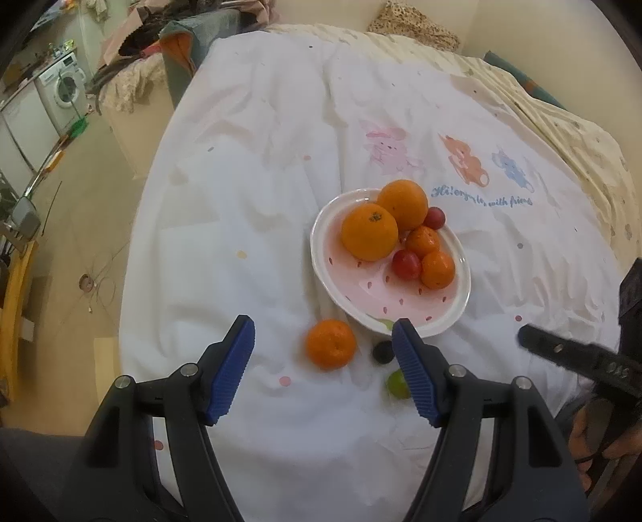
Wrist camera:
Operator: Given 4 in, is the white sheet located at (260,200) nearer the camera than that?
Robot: no
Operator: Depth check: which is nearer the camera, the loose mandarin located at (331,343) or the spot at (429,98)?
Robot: the loose mandarin located at (331,343)
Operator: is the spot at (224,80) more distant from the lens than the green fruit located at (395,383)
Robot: yes
